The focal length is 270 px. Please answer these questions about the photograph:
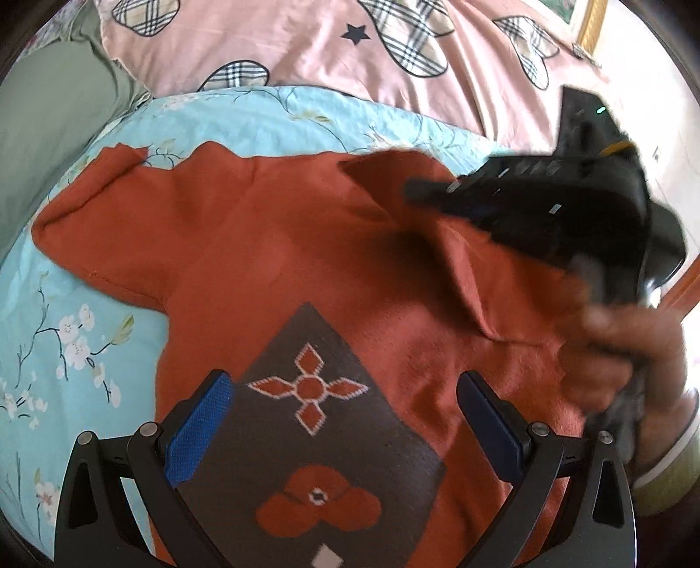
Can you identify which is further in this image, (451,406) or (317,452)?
(451,406)

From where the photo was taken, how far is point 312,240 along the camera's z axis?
0.23m

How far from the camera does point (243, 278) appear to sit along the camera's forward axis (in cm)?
18.7

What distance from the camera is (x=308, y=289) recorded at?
0.664 feet

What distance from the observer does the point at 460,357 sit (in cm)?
20.4

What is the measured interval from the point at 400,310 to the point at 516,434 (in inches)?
6.06

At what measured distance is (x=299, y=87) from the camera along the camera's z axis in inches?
14.41

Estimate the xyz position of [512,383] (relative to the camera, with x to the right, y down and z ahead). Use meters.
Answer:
(0.147, 0.078, 0.192)

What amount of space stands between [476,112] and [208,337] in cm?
58.8

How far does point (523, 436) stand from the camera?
61mm

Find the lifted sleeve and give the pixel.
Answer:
(381, 171)

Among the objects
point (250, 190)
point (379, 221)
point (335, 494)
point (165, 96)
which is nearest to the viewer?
point (335, 494)

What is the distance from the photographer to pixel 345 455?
0.14 metres

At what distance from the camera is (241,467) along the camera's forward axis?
0.389ft

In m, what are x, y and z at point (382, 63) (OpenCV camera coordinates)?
(0.067, -0.398, 0.337)

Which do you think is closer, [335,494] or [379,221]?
[335,494]

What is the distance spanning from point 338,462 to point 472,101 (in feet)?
1.97

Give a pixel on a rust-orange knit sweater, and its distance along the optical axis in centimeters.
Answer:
[280, 262], 20.8 centimeters

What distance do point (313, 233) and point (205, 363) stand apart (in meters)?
0.14

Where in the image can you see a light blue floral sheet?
(66,341)
